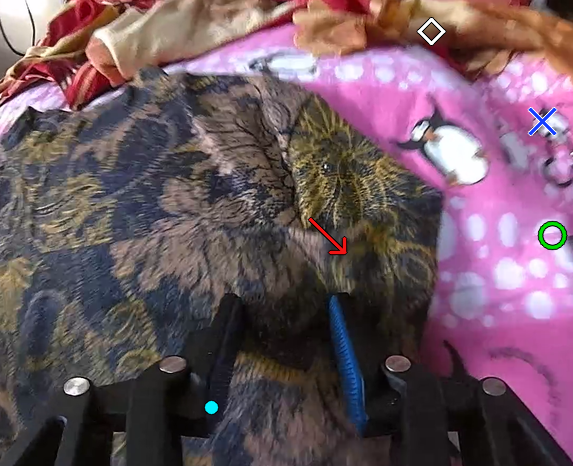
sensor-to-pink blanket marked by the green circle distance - 12.4 cm.
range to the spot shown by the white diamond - 25.3 cm.
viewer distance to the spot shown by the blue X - 22.8 cm.
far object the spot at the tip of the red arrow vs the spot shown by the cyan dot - The spot at the tip of the red arrow.
